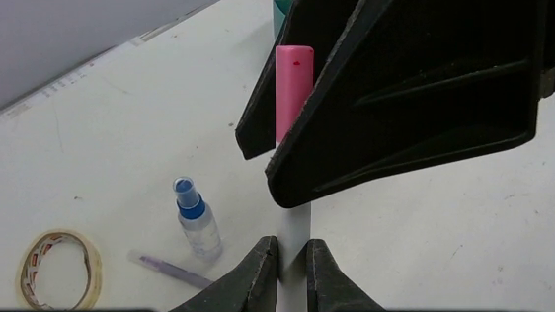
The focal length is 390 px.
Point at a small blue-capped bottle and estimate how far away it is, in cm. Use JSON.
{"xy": [197, 220], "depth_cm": 35.0}
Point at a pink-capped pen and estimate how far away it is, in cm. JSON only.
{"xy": [291, 87], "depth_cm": 11.8}
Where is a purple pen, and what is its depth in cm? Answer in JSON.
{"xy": [167, 270], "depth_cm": 40.9}
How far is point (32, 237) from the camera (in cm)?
42.6
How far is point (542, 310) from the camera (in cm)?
41.6
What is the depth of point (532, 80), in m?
0.102
